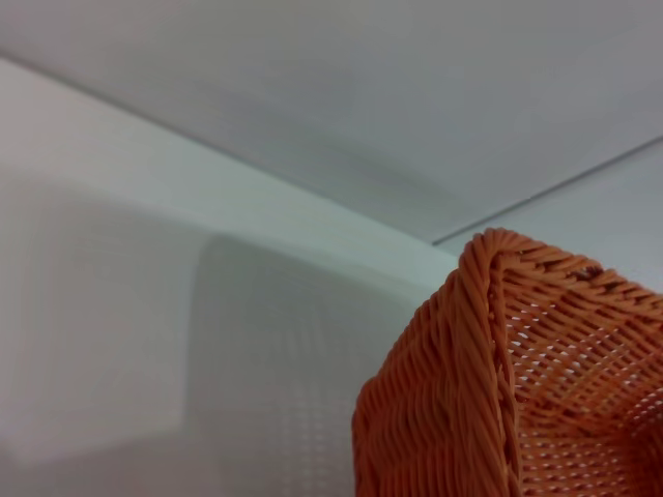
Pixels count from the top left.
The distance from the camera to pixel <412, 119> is 35.0 cm.
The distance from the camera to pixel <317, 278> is 37.8 cm.
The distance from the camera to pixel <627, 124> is 35.5 cm.
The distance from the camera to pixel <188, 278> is 30.7 cm.
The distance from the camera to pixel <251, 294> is 33.4 cm.
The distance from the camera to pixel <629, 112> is 34.6 cm.
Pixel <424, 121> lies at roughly 35.2 cm from the camera.
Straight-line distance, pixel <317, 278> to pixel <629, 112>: 19.5 cm.
